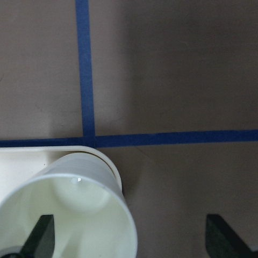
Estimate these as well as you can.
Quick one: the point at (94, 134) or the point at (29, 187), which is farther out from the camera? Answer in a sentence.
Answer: Checking the point at (29, 187) against the point at (94, 134), the farther from the camera turns out to be the point at (94, 134).
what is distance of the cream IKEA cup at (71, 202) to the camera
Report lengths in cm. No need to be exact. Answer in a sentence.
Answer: In camera coordinates, the cream IKEA cup at (71, 202) has a depth of 21 cm.
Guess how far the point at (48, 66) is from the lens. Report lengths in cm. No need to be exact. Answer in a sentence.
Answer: The picture puts the point at (48, 66) at a depth of 19 cm.
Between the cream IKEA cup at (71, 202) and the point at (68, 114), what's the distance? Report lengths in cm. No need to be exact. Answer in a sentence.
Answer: From the cream IKEA cup at (71, 202) to the point at (68, 114) it is 8 cm.
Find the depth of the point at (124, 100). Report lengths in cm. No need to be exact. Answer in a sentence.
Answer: The point at (124, 100) appears at a camera distance of 20 cm.
